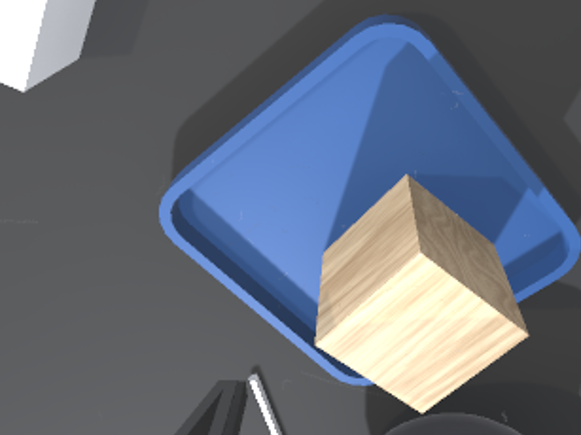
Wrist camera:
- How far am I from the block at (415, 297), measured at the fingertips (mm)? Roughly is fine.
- 19 mm
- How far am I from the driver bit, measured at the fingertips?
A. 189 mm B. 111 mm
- B
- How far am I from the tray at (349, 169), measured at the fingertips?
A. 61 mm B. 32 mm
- A
